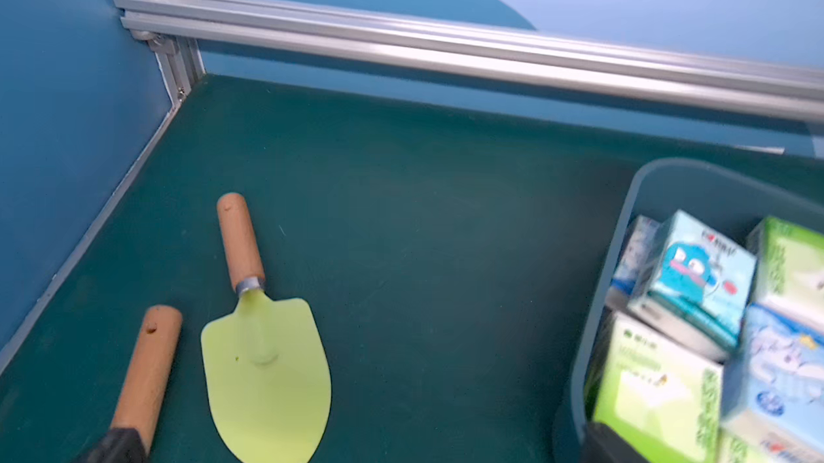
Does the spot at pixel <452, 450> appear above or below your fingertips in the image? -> below
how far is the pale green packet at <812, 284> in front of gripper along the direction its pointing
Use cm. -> 13.2 centimeters
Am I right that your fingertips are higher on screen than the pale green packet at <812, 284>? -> nope
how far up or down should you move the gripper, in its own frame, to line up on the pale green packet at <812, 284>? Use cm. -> down: 7.6 centimeters
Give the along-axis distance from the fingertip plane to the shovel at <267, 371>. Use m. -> 0.122 meters
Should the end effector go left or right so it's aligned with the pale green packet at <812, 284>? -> right
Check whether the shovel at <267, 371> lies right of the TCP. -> nope
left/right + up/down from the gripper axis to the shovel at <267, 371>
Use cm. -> left: 5.7 centimeters; down: 12.9 centimeters
